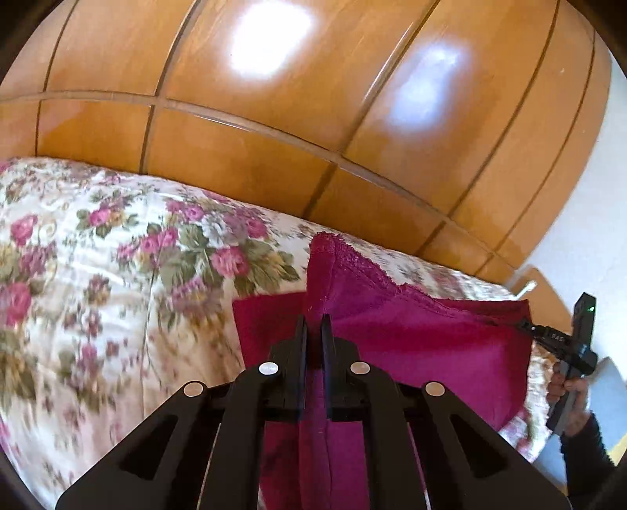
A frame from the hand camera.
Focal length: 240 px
In this picture, how far from the camera is pixel (196, 286)?
A. 2338 mm
B. 543 mm
C. 1127 mm
D. 262 mm
D
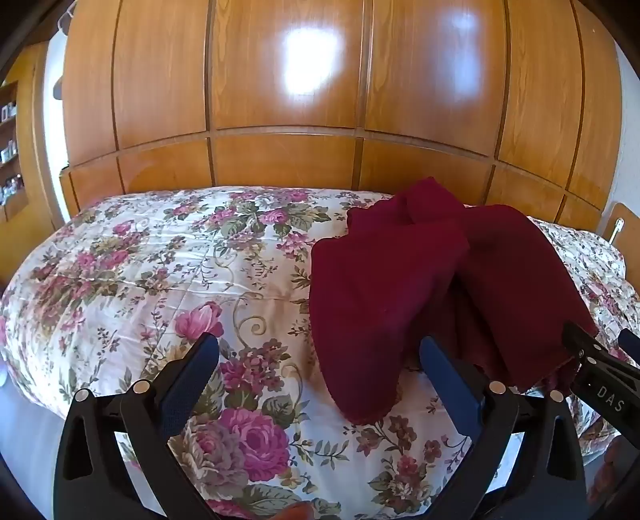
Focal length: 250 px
In this picture, how far from the camera is pixel (264, 162)?
A. 291 mm
B. 73 mm
C. 145 mm
D. 583 mm
D
